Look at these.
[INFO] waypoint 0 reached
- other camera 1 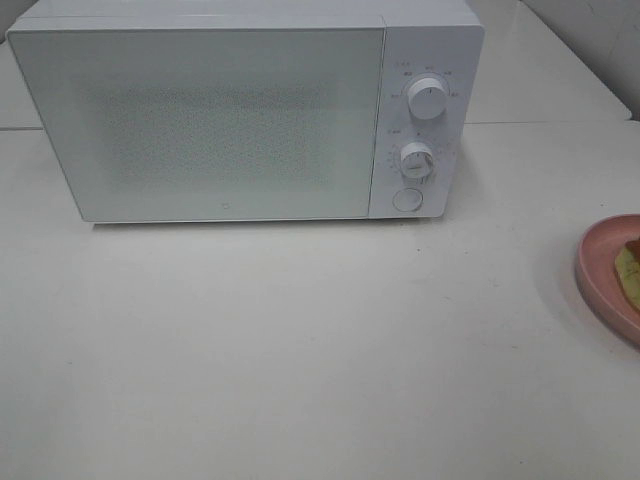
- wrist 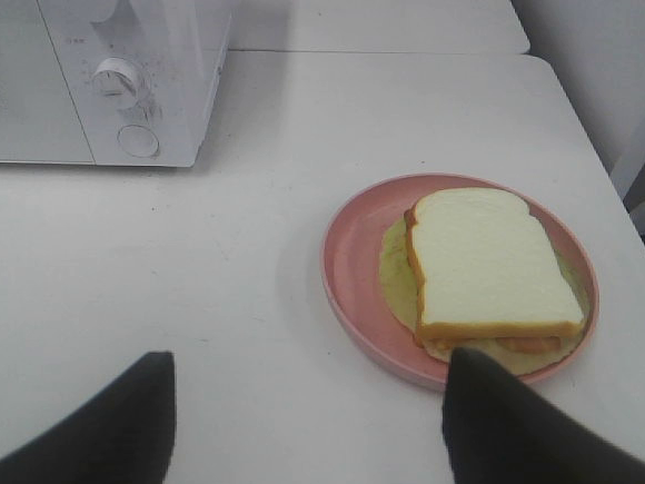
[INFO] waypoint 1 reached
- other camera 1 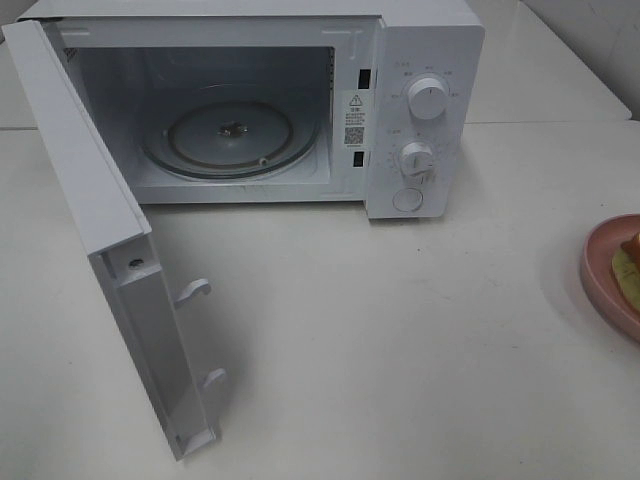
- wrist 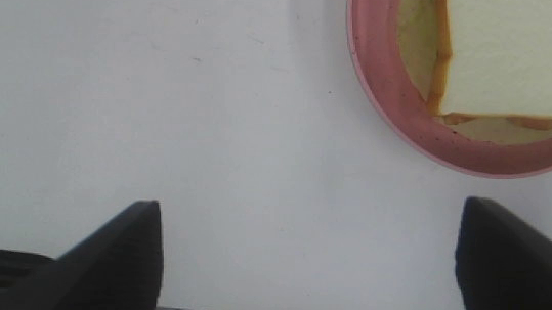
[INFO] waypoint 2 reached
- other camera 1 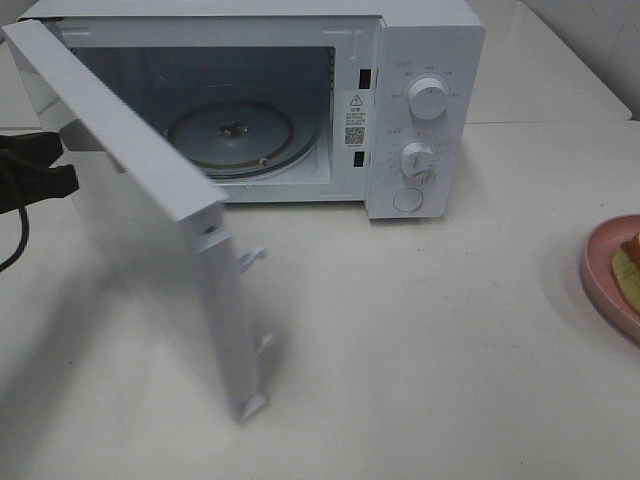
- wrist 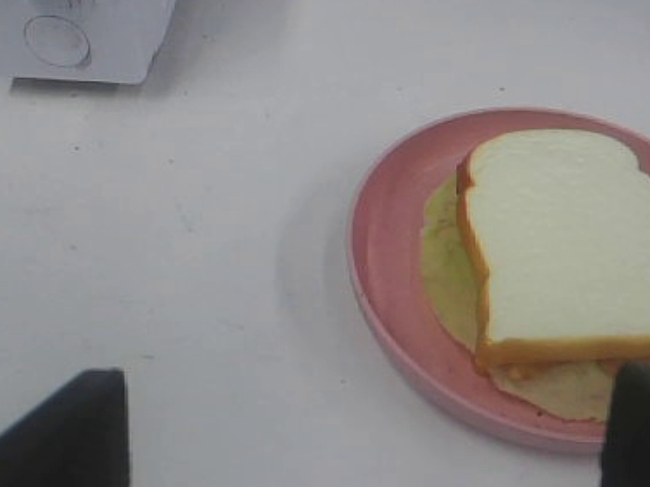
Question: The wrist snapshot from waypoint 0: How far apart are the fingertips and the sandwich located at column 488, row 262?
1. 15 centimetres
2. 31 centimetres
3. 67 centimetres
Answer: 2.

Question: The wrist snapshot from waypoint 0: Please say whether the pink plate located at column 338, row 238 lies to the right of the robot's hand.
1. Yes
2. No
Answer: 1.

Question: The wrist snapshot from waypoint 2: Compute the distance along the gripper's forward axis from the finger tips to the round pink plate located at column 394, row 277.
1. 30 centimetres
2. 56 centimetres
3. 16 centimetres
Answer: 1.

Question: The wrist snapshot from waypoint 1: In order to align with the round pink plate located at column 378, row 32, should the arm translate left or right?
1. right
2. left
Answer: 1.

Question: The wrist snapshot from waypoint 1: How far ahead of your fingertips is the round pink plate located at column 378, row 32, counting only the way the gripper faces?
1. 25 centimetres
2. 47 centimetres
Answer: 1.

